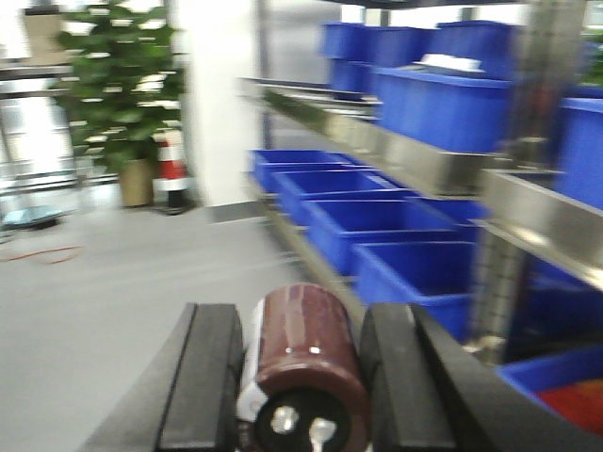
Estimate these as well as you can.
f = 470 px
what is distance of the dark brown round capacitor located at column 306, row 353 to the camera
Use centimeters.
10.1 cm
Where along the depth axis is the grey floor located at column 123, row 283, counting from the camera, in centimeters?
195.8 cm
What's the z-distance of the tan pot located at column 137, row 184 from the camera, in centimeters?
267.6 cm
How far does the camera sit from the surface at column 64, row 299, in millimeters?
1867 mm
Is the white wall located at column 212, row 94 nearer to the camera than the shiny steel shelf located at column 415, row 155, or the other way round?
the shiny steel shelf
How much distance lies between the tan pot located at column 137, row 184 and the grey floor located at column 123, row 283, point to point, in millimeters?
874 mm
